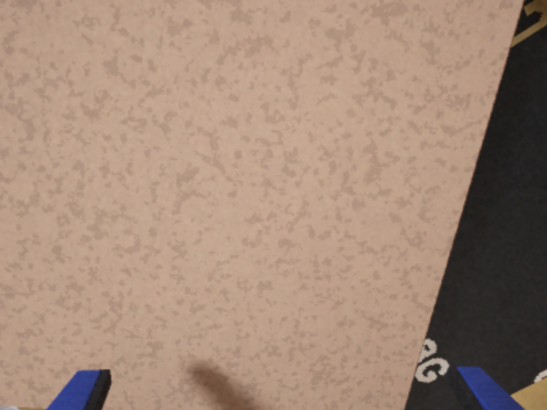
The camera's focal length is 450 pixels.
To point right at the box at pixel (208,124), I need to shift 17 mm left and 54 mm up.
To reach the spot at pixel (35,322), the hand has to go left.
